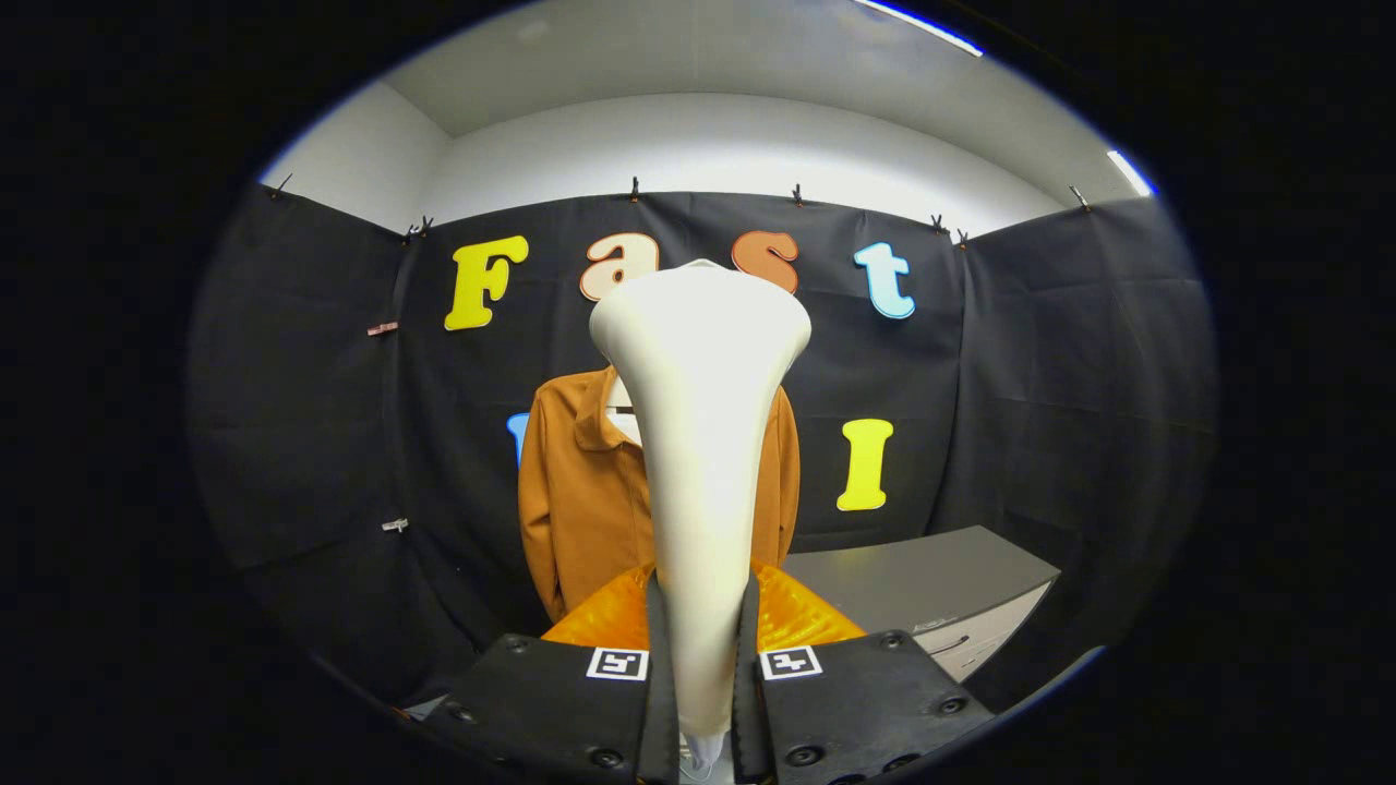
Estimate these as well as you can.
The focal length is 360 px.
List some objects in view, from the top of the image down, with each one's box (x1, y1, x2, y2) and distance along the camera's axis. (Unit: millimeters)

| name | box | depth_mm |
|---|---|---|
| black curtain | [390, 193, 962, 635] | 854 |
| yellow letter | [580, 232, 659, 301] | 903 |
| yellow letter | [445, 235, 528, 330] | 865 |
| blue letter | [854, 242, 915, 319] | 931 |
| brown jacket | [518, 366, 799, 623] | 500 |
| yellow letter | [837, 419, 893, 511] | 953 |
| grey cabinet | [782, 527, 1060, 680] | 391 |

